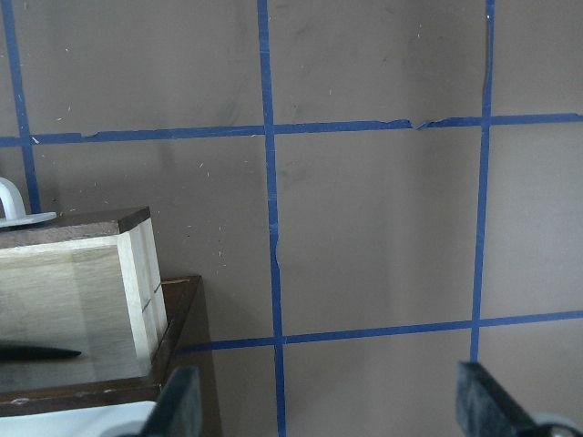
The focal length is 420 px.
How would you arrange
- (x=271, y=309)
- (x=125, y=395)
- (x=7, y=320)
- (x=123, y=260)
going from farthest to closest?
(x=271, y=309) → (x=7, y=320) → (x=123, y=260) → (x=125, y=395)

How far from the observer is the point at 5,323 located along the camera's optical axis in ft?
1.08

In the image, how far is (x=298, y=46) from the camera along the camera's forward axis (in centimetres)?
42.9

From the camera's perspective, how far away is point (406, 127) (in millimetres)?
456

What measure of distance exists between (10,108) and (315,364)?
42.4cm

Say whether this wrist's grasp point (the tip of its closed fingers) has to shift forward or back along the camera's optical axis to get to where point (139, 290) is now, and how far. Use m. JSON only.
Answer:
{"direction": "forward", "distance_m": 0.133}

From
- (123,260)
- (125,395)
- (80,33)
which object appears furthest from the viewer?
(80,33)

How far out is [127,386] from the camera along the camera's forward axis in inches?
10.38

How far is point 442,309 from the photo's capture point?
1.651ft

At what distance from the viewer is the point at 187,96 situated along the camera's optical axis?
0.43m

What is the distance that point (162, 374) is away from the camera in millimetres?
274

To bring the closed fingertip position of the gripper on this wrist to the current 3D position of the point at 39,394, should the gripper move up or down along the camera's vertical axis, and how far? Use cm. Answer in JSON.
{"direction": "down", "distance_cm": 5.1}

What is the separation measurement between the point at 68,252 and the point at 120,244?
65 mm

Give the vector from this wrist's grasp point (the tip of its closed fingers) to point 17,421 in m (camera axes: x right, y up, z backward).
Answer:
(-0.182, -0.066, -0.098)

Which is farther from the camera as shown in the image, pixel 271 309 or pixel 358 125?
pixel 271 309

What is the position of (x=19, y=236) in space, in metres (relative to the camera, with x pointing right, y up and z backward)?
(-0.178, -0.011, -0.274)

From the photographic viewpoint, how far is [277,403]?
0.51 metres

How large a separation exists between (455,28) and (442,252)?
0.24m

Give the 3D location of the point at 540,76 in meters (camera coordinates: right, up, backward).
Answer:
(0.270, 0.157, -0.459)

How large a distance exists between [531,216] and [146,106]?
0.45 metres

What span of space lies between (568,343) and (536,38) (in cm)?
37.0

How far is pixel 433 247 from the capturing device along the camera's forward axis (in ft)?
1.60

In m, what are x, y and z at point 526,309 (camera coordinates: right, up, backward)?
(0.286, -0.110, -0.515)

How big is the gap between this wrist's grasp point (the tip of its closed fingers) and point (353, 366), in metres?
0.37

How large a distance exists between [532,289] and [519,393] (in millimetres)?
140

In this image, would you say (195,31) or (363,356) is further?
(363,356)

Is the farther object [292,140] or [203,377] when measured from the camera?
[203,377]
